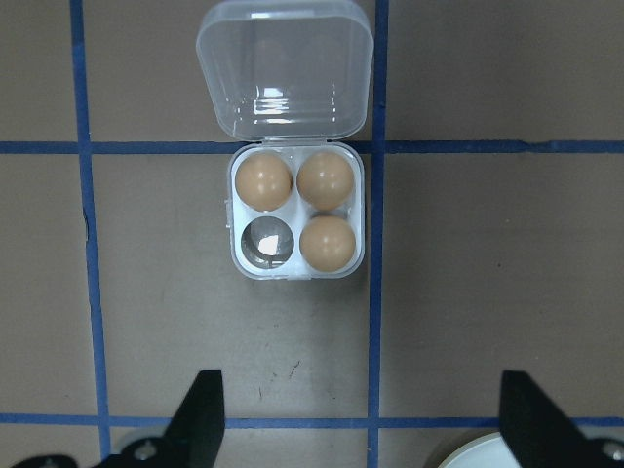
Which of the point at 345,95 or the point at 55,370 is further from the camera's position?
the point at 55,370

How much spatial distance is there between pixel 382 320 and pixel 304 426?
0.396 feet

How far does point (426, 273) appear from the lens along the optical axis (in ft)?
1.263

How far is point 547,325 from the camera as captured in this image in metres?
0.391

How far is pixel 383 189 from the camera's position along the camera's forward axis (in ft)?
1.227

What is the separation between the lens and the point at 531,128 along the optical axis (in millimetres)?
366

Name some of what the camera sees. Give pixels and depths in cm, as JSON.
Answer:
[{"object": "tray", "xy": [245, 271], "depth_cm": 35.2}]

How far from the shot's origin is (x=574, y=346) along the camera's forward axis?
39.4 centimetres

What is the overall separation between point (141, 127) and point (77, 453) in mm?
303

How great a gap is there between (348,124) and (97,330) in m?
0.279

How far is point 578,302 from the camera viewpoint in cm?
38.8

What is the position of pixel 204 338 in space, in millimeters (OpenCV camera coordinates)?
(-98, 92, 395)

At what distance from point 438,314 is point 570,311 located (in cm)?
11.4

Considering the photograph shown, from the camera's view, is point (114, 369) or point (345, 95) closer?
point (345, 95)

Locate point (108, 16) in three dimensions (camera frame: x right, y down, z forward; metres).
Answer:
(-0.163, -0.172, 0.354)

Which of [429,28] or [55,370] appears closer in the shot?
[429,28]

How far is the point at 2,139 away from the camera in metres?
0.370

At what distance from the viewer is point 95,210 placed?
1.242 ft
